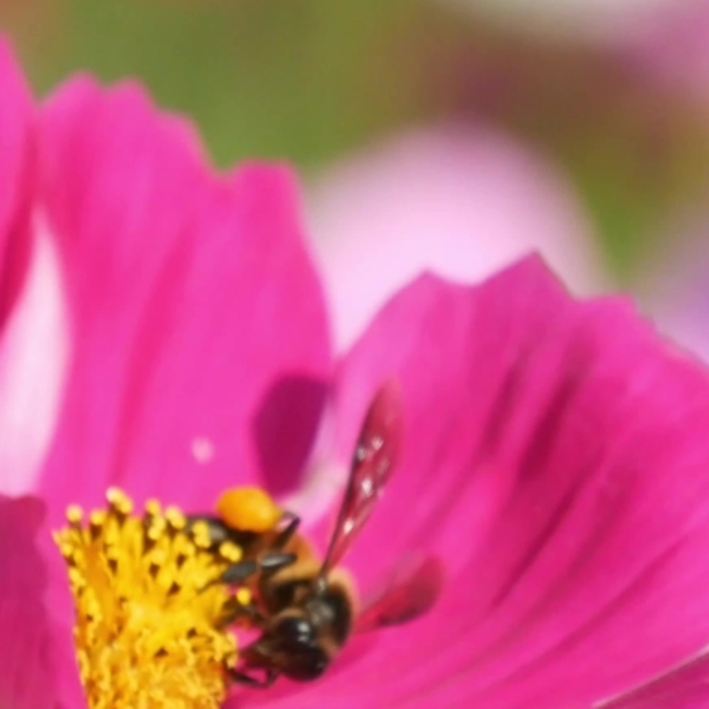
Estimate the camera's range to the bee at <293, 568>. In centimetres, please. 14.0
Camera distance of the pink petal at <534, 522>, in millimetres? 142
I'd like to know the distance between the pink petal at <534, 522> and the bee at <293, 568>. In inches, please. 0.5
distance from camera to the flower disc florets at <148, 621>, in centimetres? 13.9
